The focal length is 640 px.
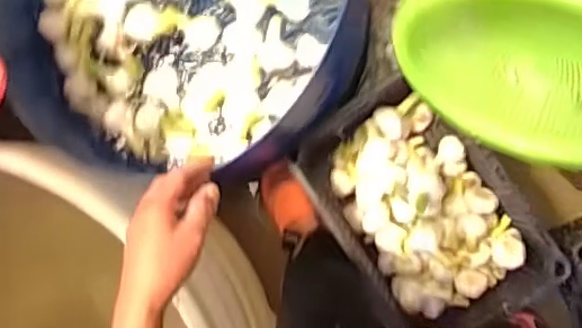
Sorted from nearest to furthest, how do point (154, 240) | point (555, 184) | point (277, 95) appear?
point (154, 240)
point (277, 95)
point (555, 184)

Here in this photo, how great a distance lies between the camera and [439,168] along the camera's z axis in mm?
1164

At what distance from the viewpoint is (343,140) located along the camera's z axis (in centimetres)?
117.8

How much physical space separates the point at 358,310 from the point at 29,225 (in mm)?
683

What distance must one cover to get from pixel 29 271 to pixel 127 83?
1.427 feet

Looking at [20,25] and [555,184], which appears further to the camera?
[555,184]

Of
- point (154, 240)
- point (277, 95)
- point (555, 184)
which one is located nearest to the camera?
point (154, 240)

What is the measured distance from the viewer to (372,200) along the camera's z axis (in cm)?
116.8

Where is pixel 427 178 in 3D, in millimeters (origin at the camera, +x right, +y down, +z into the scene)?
(242, 26, 1130)

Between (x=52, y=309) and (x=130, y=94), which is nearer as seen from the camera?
(x=130, y=94)

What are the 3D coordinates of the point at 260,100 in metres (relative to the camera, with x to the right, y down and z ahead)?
(-0.049, -0.102, 1.032)

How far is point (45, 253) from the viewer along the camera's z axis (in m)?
1.226

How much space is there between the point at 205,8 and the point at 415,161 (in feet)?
1.465

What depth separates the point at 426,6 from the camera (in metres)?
0.483

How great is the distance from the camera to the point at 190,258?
19.24 inches

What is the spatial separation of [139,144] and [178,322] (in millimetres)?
410

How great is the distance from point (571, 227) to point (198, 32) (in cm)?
76.9

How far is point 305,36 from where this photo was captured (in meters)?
1.022

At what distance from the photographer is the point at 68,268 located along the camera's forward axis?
1.227 metres

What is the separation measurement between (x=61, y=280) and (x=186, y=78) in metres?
0.485

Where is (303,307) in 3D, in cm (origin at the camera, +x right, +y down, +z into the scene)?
(1.6, 18.2, 81.1)

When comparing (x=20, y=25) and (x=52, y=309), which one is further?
(x=52, y=309)

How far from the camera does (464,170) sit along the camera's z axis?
1.163 m
